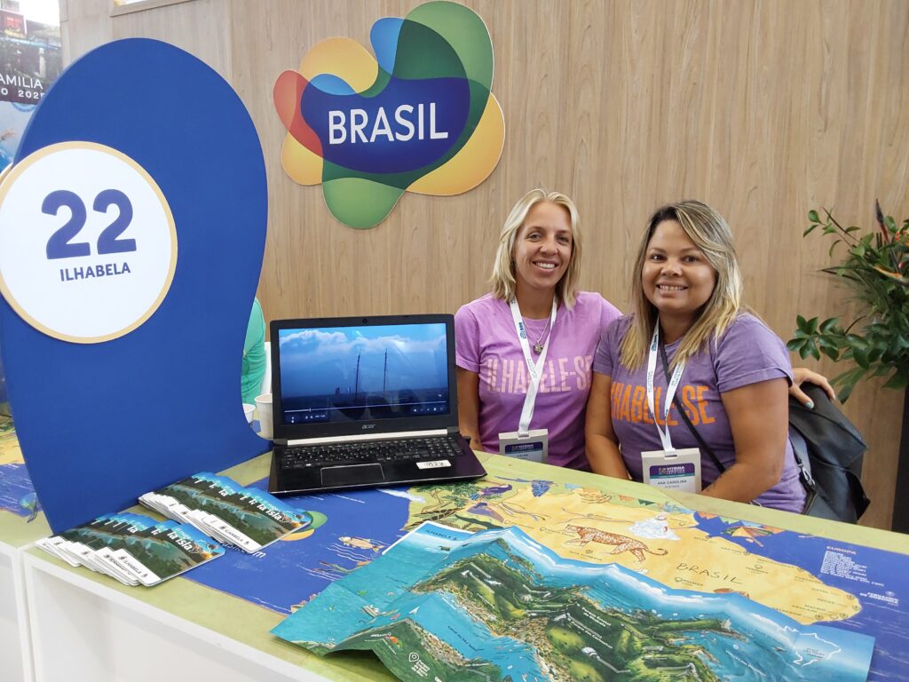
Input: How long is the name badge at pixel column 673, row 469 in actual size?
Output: 0.13m.
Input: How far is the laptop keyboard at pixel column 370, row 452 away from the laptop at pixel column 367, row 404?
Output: 0.11m.
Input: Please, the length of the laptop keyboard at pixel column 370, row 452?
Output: 0.35m.
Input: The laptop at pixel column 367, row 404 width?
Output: 0.36m.
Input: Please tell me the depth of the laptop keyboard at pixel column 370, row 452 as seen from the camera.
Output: 1.83m.
